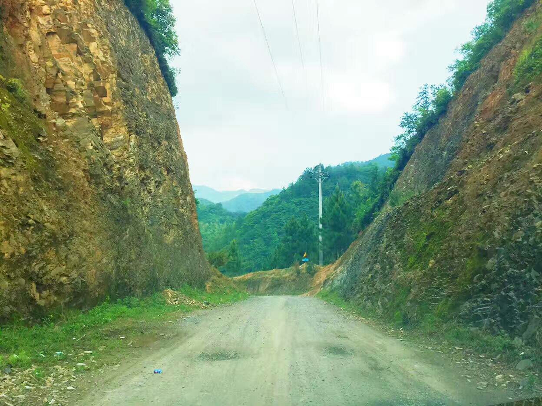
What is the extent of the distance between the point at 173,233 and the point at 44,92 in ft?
34.7

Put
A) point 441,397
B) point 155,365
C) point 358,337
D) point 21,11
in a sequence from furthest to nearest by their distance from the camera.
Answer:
point 21,11 > point 358,337 > point 155,365 > point 441,397

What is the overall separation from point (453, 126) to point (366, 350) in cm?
1642

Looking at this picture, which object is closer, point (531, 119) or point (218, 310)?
point (531, 119)

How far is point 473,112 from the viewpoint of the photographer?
1875 cm

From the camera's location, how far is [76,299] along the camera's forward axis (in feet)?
33.1

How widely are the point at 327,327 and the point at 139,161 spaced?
11.5m

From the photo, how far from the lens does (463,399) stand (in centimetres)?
528

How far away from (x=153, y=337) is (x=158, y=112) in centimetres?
1653

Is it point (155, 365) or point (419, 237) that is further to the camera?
point (419, 237)

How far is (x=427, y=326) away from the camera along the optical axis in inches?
373

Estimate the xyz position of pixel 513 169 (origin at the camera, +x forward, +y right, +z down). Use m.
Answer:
(10.12, 5.86, -0.80)

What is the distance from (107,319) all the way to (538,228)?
9539 mm

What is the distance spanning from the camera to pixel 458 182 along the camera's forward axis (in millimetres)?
13188

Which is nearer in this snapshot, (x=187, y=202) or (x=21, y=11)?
(x=21, y=11)

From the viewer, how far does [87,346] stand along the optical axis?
790 cm

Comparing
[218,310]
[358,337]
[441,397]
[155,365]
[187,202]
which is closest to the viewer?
[441,397]

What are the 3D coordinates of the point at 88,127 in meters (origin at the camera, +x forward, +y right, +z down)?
(13.97, -6.08, -2.53)

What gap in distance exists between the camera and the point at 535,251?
7297mm

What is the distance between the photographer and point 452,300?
358 inches

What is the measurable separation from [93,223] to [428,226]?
10226mm

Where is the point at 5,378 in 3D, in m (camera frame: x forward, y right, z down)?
(5.74, -3.64, 2.41)

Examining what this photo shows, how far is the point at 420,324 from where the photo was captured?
393 inches
